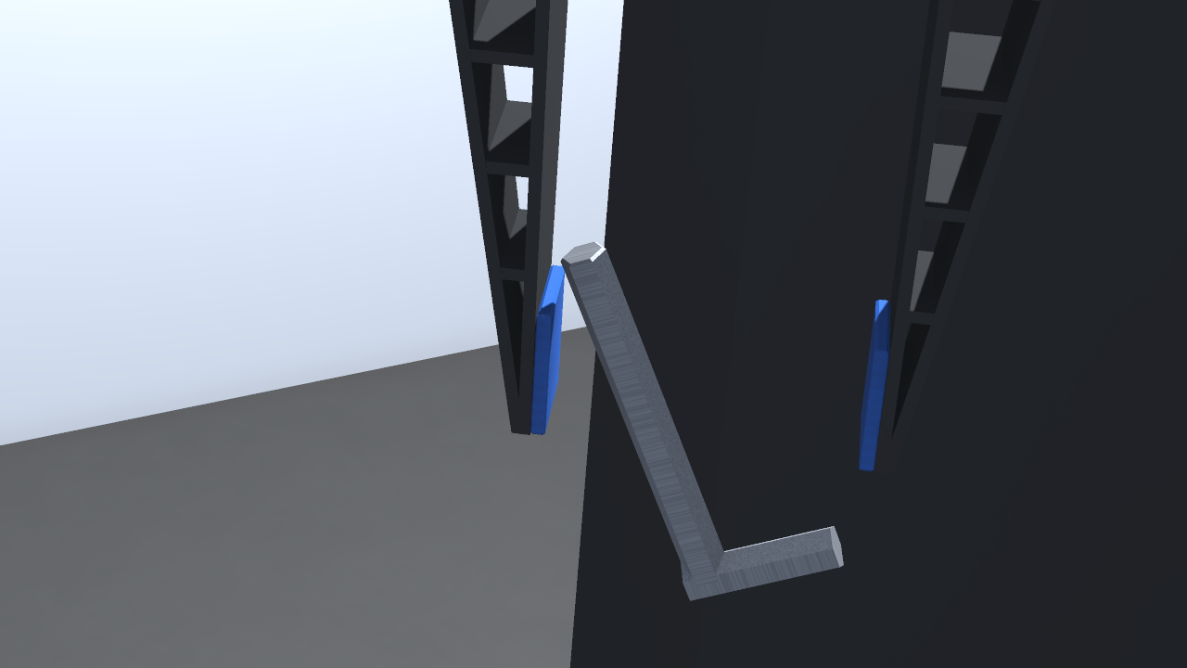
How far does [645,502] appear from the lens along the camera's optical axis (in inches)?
35.22

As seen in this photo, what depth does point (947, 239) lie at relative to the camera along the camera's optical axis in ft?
1.25

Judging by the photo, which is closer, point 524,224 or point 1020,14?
point 1020,14

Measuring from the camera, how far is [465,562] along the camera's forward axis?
242.7 cm

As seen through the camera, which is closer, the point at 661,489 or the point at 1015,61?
the point at 1015,61

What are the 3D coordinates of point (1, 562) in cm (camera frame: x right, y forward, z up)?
(-56.0, 237.1, -21.6)

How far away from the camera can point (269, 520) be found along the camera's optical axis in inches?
97.13

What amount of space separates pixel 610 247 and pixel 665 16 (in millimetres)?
95

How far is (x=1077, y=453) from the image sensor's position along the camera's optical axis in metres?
0.97

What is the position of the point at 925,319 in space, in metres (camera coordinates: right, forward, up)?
(0.050, 0.375, 0.002)

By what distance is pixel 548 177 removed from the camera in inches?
14.93

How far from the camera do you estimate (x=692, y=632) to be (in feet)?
2.91

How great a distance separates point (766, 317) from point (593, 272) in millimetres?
452

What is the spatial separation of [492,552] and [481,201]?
208.8 cm

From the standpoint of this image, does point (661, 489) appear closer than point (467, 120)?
No

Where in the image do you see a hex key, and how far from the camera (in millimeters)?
[669, 452], 400 millimeters

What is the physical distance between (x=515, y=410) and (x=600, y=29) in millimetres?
2326

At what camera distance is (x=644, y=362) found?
0.39 metres
